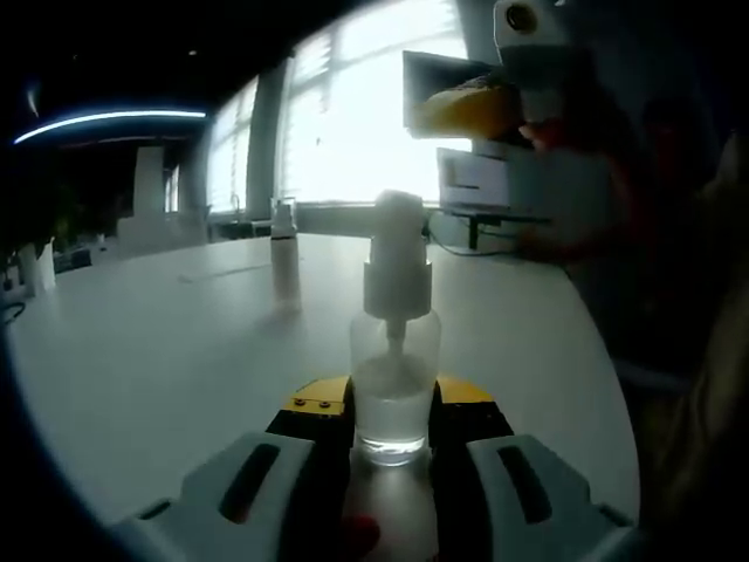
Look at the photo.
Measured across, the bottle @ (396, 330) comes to 3.0 centimeters.
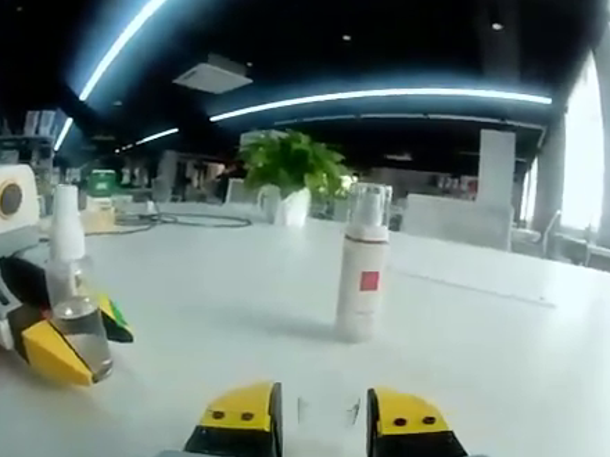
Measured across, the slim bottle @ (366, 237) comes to 3.1 centimeters.
